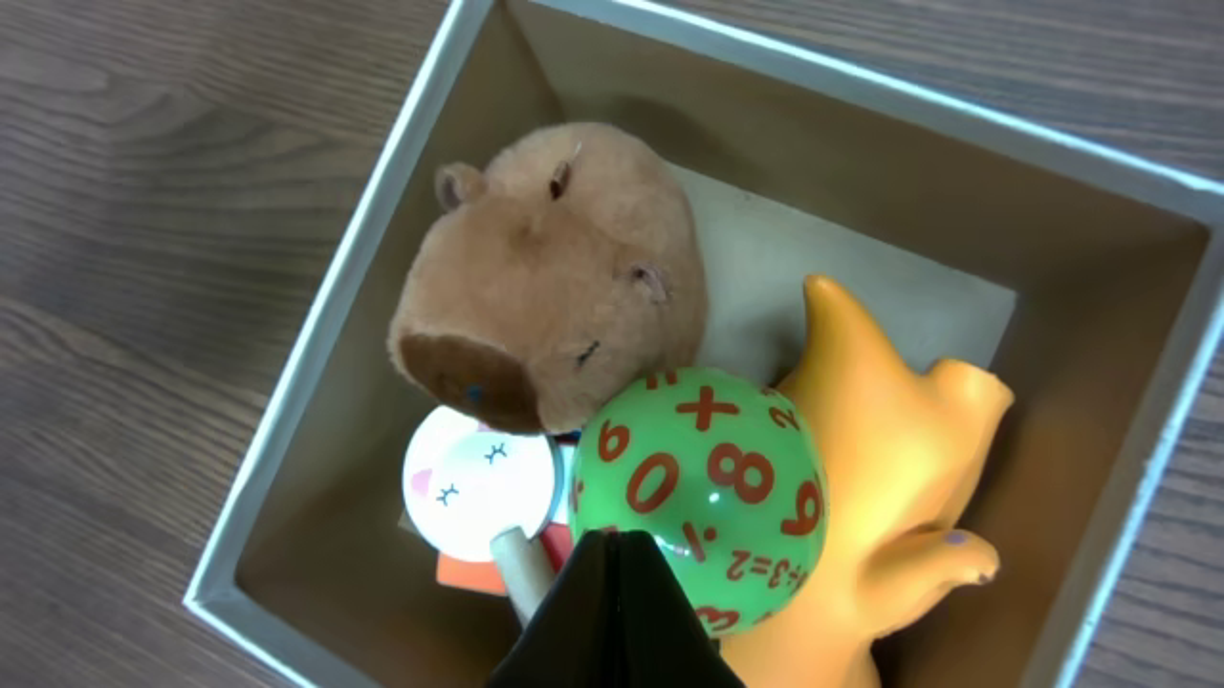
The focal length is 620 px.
Please give distance of the green ball at pixel column 699, row 471 from the orange toy at pixel column 903, row 427.
7.2 cm
How wide is the brown plush at pixel column 549, row 308 where the fingers would close on it?
8.9 cm
In this picture, how far from the camera is the brown plush at pixel column 549, row 308?
14.3 cm
